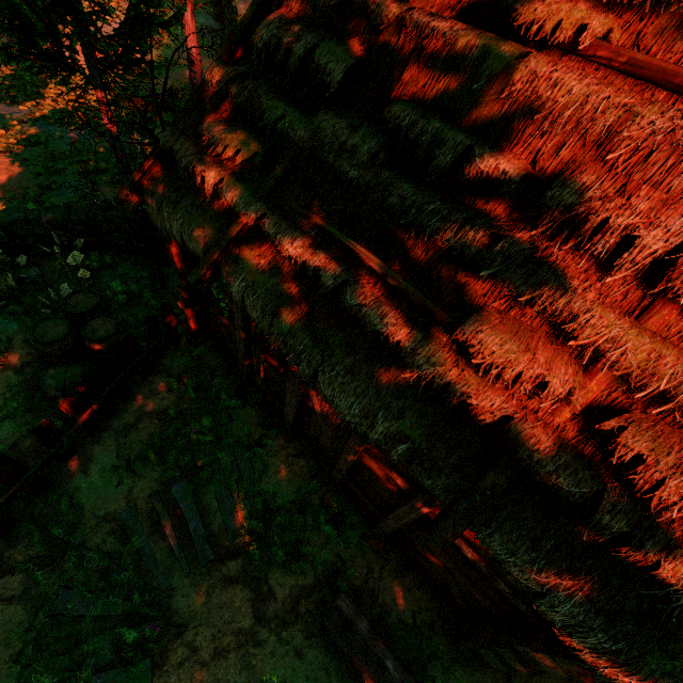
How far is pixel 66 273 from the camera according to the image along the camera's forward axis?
8227 mm

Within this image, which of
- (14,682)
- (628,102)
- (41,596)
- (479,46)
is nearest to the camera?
(628,102)

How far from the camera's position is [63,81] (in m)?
8.15

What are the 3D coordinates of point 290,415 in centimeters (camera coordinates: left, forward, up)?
(94, 630, -137)

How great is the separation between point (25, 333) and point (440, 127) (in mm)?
8712

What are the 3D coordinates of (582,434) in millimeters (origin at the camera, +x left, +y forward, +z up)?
(-2033, 2885, -789)

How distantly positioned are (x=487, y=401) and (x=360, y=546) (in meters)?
4.25

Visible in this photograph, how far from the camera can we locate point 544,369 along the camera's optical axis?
2.89 m

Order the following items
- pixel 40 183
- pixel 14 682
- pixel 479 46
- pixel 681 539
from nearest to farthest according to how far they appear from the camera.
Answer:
pixel 681 539, pixel 479 46, pixel 14 682, pixel 40 183

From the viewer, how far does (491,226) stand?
3.24 m

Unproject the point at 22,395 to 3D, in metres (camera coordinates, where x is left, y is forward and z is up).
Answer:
(5.90, 6.33, -1.00)

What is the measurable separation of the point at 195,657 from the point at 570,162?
7462 millimetres

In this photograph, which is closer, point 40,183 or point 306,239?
point 306,239

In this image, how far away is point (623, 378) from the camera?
9.36 ft

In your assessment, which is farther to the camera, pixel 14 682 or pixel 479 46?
pixel 14 682

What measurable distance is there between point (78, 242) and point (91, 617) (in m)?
7.50

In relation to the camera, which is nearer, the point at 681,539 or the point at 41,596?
the point at 681,539

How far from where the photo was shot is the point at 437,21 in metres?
3.57

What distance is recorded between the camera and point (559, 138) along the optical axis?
3.12 metres

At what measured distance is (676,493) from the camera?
246 cm

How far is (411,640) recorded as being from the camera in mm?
5207

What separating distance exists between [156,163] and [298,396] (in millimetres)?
4208

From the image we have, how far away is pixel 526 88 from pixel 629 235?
1.64m
